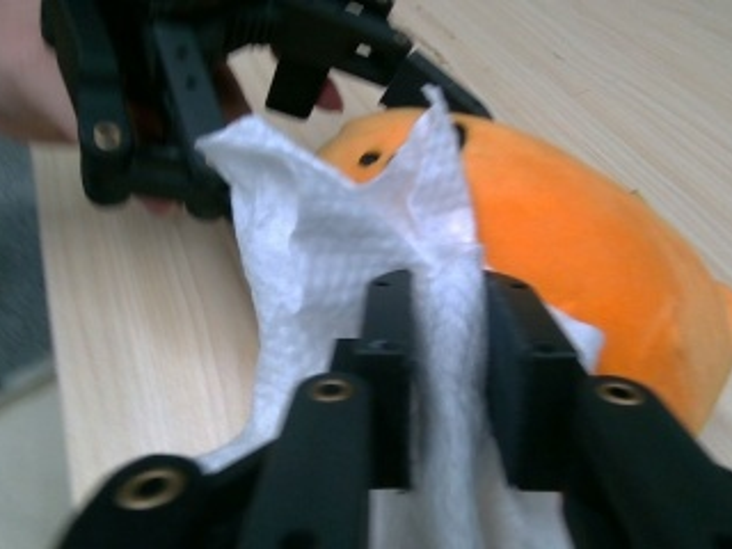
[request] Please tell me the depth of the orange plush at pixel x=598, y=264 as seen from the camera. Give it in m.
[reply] 0.101 m.
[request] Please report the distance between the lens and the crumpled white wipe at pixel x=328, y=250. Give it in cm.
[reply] 10.7 cm.
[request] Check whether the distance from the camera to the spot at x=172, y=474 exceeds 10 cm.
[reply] No.
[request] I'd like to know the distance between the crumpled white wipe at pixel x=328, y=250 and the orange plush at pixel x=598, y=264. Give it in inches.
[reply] 2.2 in.
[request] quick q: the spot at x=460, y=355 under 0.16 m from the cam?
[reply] Yes.
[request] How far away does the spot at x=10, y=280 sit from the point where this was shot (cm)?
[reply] 110.9 cm.
